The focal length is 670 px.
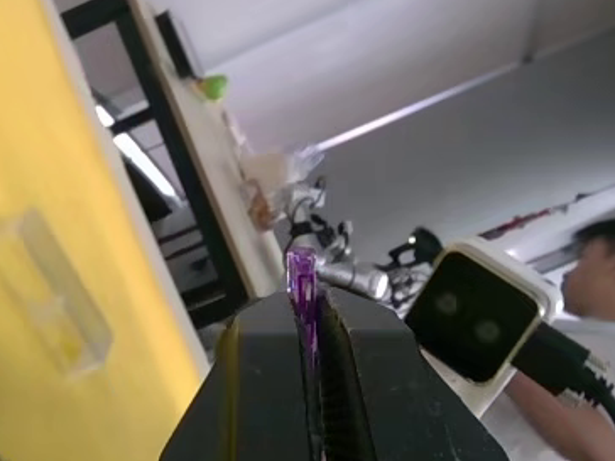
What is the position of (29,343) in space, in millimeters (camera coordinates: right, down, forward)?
(-141, 57, 319)

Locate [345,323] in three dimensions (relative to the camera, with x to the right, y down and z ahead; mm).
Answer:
(4, 11, 80)

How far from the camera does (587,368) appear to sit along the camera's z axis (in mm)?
242

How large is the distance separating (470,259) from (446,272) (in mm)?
10

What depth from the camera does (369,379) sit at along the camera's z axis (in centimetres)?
7.0

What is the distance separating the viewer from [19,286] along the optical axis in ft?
1.04

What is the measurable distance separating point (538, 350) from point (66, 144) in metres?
0.41

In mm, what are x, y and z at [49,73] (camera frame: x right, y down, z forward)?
(-222, -135, 549)

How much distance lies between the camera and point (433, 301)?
0.840ft

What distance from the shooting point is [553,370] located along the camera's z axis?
0.24m

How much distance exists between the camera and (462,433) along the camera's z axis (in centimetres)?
6.6

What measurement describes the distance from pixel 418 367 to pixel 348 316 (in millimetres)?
13

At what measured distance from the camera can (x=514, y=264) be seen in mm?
253

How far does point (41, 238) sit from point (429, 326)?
205 millimetres

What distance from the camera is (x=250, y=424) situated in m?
0.06

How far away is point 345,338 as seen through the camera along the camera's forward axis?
78mm
